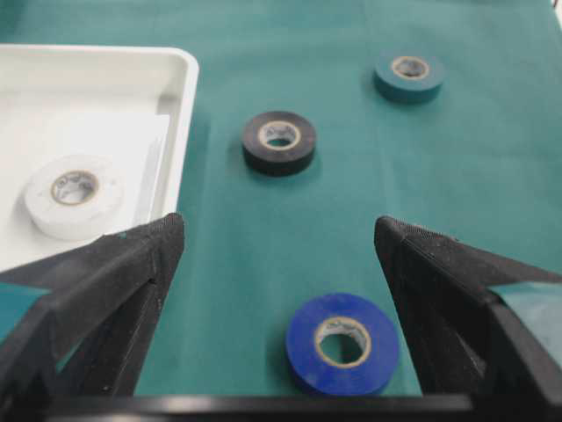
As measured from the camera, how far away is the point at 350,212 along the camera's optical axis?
0.465m

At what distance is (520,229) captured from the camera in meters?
0.457

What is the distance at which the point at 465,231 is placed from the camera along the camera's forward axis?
1.493ft

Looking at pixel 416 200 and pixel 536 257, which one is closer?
pixel 536 257

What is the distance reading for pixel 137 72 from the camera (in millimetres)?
544

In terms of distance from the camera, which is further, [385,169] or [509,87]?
[509,87]

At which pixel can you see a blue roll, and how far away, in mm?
(342, 344), 385 mm

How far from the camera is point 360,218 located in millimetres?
461

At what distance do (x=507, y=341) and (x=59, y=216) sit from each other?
39.3cm

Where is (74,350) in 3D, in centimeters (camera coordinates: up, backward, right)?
(-2.5, -9.8, -3.5)

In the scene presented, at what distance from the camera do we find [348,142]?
20.49 inches

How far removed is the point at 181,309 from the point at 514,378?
13.10 inches

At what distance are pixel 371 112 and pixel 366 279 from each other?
19.6 cm

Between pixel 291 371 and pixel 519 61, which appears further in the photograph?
pixel 519 61

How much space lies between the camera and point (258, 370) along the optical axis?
1.225ft

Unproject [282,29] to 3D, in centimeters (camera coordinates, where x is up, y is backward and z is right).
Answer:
(20.3, -63.9, 1.2)

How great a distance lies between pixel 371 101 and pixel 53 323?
0.504 m

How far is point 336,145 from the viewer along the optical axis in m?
0.517
